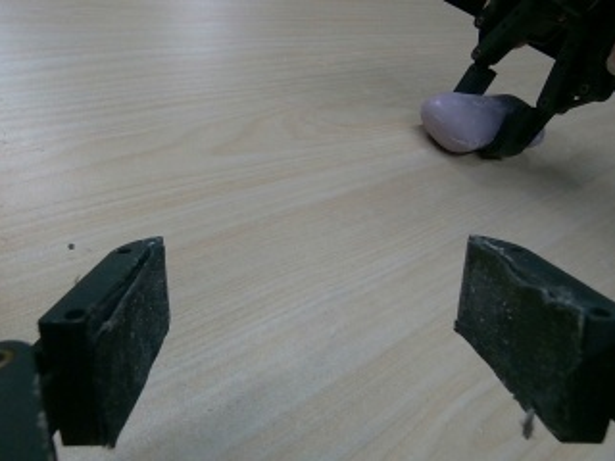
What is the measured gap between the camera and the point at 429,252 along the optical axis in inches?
8.61

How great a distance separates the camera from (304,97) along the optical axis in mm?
304

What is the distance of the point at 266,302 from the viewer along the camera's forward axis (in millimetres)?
168

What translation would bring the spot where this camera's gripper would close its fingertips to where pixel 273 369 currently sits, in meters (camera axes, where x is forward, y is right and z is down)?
(0.034, -0.015, 0.042)

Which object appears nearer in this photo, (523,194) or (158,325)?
(158,325)

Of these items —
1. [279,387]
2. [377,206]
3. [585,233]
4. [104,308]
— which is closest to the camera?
[104,308]

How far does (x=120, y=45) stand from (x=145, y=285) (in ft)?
0.877

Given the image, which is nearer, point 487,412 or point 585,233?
point 487,412

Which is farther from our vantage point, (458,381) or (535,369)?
(458,381)

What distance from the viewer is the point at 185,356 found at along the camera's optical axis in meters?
0.142

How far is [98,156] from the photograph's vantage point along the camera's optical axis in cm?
20.0

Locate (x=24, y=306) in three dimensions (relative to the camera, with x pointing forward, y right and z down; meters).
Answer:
(0.137, -0.098, 0.026)

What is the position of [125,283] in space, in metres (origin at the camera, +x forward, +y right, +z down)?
(0.075, -0.034, 0.010)

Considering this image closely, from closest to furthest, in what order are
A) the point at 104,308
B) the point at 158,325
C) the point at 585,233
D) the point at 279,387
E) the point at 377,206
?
the point at 104,308 < the point at 158,325 < the point at 279,387 < the point at 377,206 < the point at 585,233

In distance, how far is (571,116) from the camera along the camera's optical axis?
431mm

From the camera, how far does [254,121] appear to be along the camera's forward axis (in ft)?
0.859

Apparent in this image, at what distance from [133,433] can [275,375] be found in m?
0.049

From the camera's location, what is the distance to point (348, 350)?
16.3cm

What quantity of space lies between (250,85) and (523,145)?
7.58 inches

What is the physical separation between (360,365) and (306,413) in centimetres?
3.0

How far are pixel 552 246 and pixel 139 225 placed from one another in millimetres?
231

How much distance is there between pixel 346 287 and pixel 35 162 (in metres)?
0.154

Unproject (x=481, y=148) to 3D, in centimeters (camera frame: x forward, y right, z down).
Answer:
(30.6, 12.4, -5.8)

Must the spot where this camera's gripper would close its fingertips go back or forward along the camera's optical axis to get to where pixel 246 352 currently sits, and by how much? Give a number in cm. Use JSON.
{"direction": "forward", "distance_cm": 3.6}

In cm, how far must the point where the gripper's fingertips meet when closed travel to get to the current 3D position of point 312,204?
10.8

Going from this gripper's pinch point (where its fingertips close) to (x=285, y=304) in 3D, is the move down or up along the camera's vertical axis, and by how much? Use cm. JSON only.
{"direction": "down", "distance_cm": 2.3}

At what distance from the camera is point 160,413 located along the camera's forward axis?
0.127 metres
